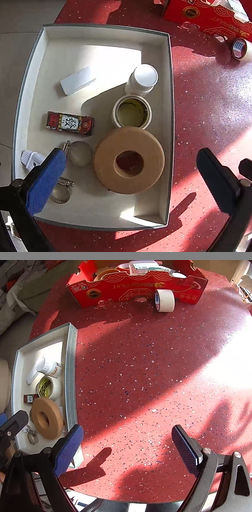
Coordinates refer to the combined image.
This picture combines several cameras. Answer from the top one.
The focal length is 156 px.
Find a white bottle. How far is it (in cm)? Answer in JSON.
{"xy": [142, 79], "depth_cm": 17.2}
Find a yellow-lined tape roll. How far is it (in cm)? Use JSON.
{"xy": [132, 111], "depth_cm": 21.9}
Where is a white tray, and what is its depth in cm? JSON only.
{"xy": [168, 94], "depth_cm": 21.4}
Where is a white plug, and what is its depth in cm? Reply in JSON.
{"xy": [30, 159], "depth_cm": 16.7}
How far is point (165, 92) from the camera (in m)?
0.223
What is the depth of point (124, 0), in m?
0.278
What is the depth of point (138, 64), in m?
0.239
